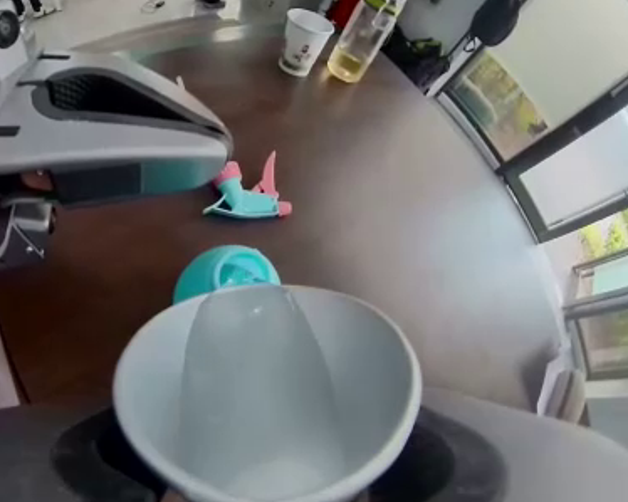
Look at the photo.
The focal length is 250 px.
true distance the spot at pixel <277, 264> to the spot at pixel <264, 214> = 5cm
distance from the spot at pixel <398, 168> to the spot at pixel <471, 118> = 252cm
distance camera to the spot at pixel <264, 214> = 26cm
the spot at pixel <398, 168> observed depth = 38cm
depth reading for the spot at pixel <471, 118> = 214cm
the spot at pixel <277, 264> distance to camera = 26cm
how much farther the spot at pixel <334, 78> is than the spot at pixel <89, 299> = 24cm
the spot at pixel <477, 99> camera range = 202cm
